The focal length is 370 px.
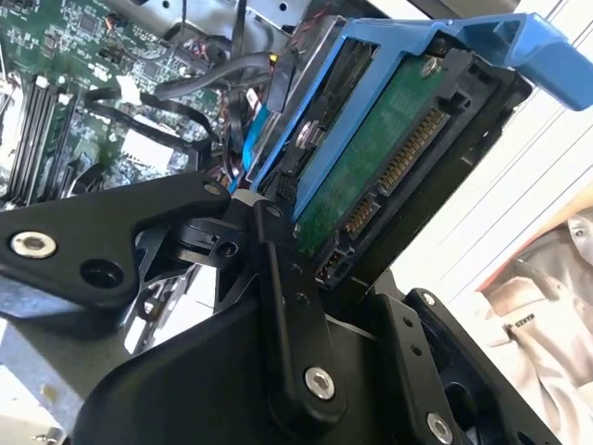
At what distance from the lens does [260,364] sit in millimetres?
70

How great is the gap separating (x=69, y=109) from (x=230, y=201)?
310mm

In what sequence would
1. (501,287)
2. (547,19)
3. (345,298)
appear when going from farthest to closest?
(501,287)
(547,19)
(345,298)

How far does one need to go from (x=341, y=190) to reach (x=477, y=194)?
37.0 cm

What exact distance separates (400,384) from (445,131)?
0.06 m

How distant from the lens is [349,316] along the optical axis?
0.11m

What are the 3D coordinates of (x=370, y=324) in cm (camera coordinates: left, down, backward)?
(-2.1, 2.9, -10.1)

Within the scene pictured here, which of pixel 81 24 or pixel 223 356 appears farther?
pixel 81 24

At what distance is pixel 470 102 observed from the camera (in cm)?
8.5

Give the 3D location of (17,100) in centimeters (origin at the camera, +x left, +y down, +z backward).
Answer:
(25.8, -11.2, -33.5)

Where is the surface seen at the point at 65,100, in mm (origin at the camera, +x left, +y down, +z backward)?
(204, -108, -321)

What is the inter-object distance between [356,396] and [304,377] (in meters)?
0.02

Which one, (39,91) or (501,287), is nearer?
(39,91)

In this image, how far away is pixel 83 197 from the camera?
0.261 feet

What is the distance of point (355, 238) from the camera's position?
0.10 meters

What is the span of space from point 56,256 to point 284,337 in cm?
4.3

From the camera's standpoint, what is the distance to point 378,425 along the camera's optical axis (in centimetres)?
7.2

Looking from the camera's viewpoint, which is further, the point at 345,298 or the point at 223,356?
the point at 345,298

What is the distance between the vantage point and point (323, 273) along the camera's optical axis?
0.11 metres

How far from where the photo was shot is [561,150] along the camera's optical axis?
39.9cm

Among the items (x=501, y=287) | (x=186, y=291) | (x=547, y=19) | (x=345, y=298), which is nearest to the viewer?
(x=345, y=298)

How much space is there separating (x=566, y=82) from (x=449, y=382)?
0.259ft

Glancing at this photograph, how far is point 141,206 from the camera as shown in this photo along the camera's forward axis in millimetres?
86
